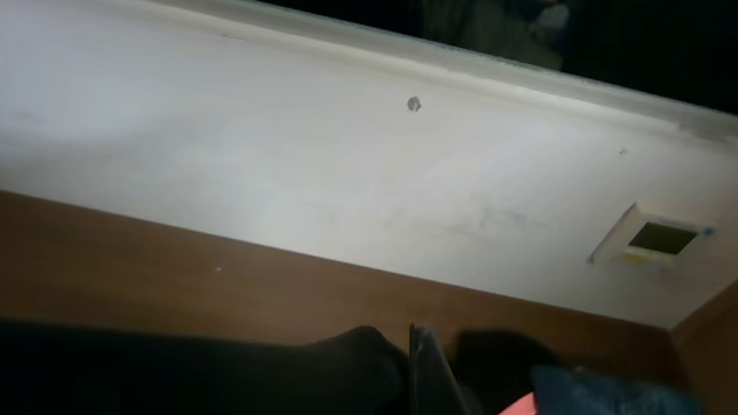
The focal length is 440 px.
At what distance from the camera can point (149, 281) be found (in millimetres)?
682

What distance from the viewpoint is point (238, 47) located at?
0.524 m

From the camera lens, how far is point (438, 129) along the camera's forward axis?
568 mm

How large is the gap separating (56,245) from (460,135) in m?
0.637

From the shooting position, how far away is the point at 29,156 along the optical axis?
689 mm

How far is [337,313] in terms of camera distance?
0.701 m

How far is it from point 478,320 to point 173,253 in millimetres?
512

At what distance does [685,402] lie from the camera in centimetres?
58.2

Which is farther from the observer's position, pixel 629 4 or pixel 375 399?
pixel 629 4

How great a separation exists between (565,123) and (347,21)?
0.298 meters

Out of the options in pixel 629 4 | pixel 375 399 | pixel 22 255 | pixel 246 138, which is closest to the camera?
pixel 375 399

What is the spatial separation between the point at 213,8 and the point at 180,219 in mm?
371

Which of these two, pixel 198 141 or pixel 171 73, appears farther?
pixel 198 141

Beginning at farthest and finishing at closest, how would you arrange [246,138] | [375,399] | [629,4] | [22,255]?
1. [22,255]
2. [246,138]
3. [629,4]
4. [375,399]

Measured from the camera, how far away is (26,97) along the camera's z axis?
61.3cm

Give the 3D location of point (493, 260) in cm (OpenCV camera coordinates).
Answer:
(20.4, 8.6, 72.6)

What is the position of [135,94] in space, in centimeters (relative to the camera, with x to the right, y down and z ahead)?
(-31.1, -15.0, 58.9)

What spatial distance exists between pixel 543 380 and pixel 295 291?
384 mm

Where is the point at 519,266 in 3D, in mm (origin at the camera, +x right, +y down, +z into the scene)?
(249, 98, 731)

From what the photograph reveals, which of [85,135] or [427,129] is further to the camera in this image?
[85,135]

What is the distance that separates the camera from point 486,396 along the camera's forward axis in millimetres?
579

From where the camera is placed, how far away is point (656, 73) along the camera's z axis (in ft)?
1.758

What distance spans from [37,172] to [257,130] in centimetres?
39.8
